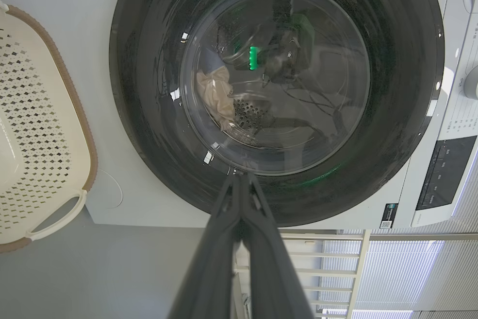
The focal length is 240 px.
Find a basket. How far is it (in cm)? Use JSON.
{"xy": [18, 156], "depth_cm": 41.3}
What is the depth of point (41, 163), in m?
0.419
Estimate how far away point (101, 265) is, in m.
0.616
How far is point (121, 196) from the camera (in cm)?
51.2
